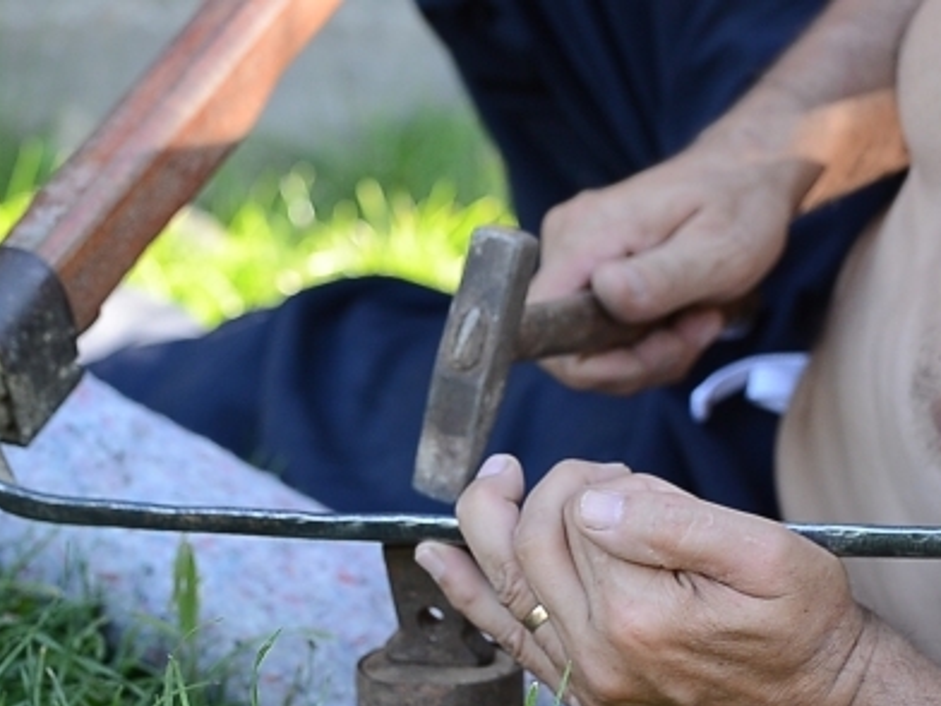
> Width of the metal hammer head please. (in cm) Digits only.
2.7
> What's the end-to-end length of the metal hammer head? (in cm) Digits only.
10.5
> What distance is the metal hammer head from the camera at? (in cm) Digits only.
109.1
